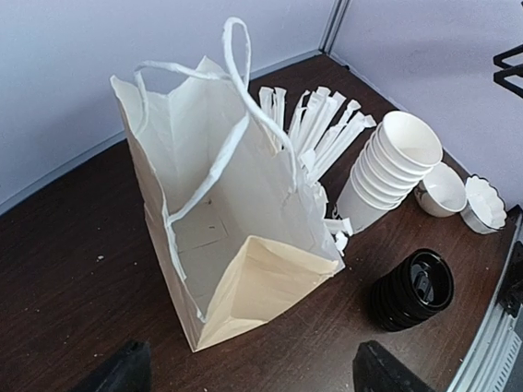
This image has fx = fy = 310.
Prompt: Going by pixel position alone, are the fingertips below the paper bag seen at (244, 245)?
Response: Yes.

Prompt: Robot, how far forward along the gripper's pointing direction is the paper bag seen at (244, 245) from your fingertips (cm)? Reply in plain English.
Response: Approx. 8.6 centimetres.

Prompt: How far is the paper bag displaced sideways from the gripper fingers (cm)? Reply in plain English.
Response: Roughly 0.5 centimetres left for the paper bag.

